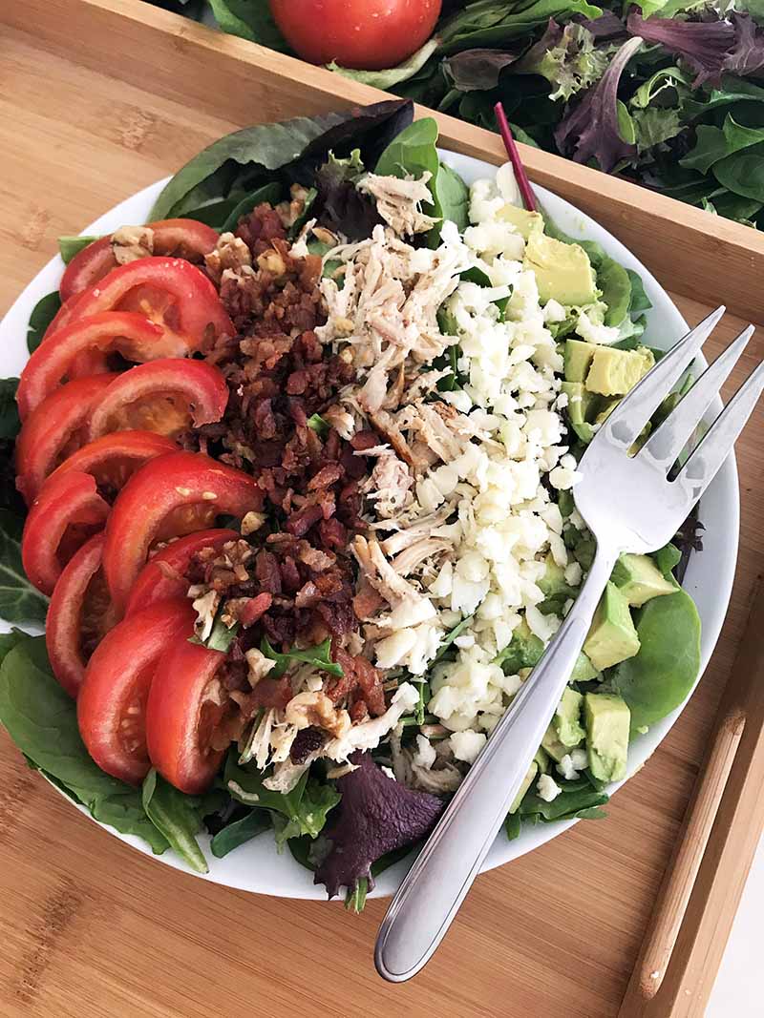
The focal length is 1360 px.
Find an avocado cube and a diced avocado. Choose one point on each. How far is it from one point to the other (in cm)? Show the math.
Avocado cube: at (611, 632), depth ≈ 44.1 cm
Diced avocado: at (607, 735), depth ≈ 43.4 cm
Gap in the image plane ≈ 3.3 cm
Depth gap = 44.1 − 43.4 = 0.7 cm
Distance = √(gap in the image plane² + depth gap²) = √(3.3² + 0.7²) = 3.4 cm
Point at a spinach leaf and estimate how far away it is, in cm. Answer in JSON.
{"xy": [273, 153], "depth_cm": 50.5}
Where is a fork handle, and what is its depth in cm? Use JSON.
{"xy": [482, 799], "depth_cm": 41.1}
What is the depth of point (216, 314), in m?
0.470
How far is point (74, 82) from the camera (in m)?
0.566
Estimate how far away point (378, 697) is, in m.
0.425
